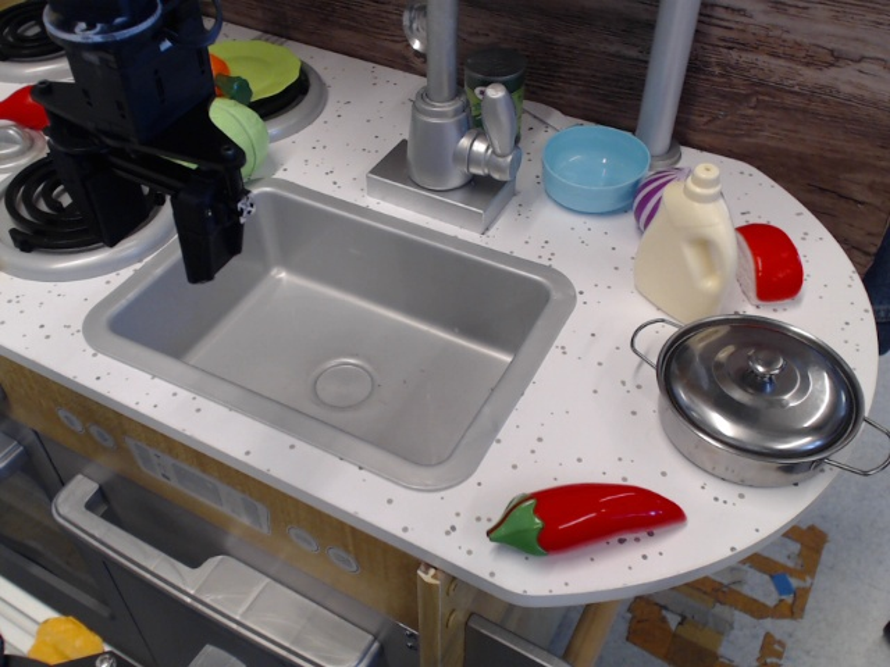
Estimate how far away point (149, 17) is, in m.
0.29
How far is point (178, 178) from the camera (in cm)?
33.6
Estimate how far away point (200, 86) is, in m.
0.34
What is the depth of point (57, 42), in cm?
28.8
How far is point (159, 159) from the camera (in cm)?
34.4
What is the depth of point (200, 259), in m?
0.35
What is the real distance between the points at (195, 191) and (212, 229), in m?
0.02
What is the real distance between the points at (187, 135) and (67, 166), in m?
0.06
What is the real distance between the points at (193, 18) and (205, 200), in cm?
6.8
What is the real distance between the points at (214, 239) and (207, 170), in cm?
3.7
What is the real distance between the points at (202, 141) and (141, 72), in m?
0.03
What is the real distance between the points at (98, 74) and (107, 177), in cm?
7.2
